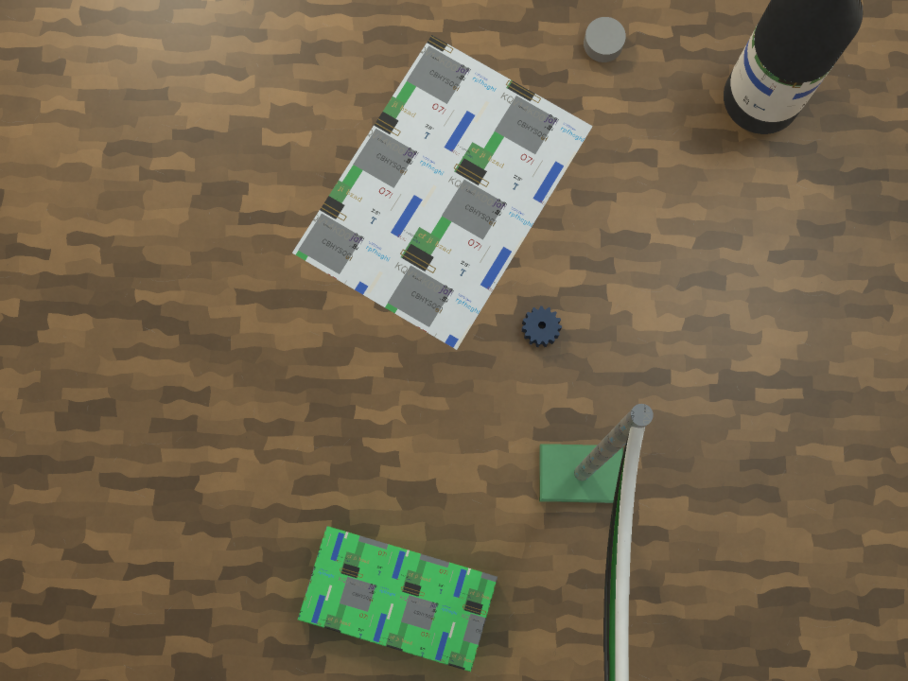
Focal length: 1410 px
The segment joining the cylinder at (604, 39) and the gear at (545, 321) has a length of 33 cm.
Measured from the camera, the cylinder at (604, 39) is 158 cm away.
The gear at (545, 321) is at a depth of 152 cm.
